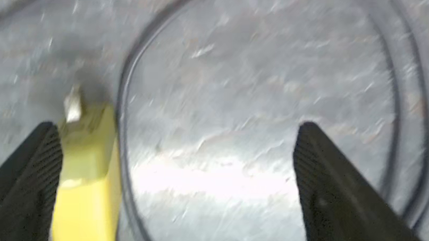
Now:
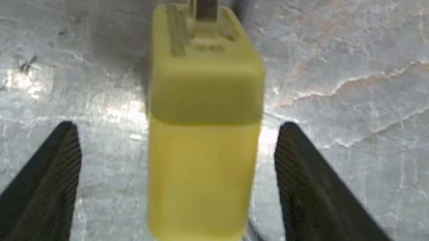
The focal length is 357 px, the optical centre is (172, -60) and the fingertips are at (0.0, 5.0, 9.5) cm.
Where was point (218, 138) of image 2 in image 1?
[88, 195]
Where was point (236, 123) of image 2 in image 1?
[92, 183]
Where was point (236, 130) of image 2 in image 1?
[93, 186]
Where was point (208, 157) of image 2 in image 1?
[83, 206]
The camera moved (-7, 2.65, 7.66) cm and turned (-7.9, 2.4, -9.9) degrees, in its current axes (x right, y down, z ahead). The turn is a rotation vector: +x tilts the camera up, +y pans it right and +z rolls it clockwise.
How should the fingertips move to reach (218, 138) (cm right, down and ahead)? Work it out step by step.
Match in image 1: (88, 195)
Lens distortion: small
With the camera's turn undone = (88, 195) rotated by (7.9, -2.4, 9.9) degrees = (44, 112)
Disparity in x = 44 - 218 = -174 px
Pixels from centre = 44 - 172 = -128 px
Depth = (focal length × move right - pixels from centre × move ahead) / disparity = (357 × (-7) - (-128) × 7.66) / (-174) = (-2499 - (-980.48)) / (-174) = -1518.52 / (-174) = 8.7 cm
Right of the camera ≈ 1.1 cm
Down from the camera ≈ 4.6 cm
From the fingertips = (right, down, depth) - fingertips = (1.1, 4.6, 8.7) - (0.0, 5.0, 9.5) = (1.1, -0.4, -0.8) cm
If I closed now, would that point be between the fingertips? yes
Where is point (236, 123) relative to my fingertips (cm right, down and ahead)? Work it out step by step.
Match in image 1: (92, 183)
Lens distortion: small
With the camera's turn undone = (92, 183) rotated by (7.9, -2.4, 9.9) degrees = (49, 102)
Disparity in x = 49 - 236 = -187 px
Pixels from centre = 49 - 172 = -123 px
Depth = (focal length × move right - pixels from centre × move ahead) / disparity = (357 × (-7) - (-123) × 7.66) / (-187) = (-2499 - (-942.18)) / (-187) = -1556.82 / (-187) = 8.3 cm
Right of the camera ≈ 1.5 cm
Down from the camera ≈ 4.0 cm
From the fingertips = (right, down, depth) - fingertips = (1.5, 4.0, 8.3) - (0.0, 5.0, 9.5) = (1.5, -1.0, -1.2) cm
If I closed now, would that point be between the fingertips? maybe
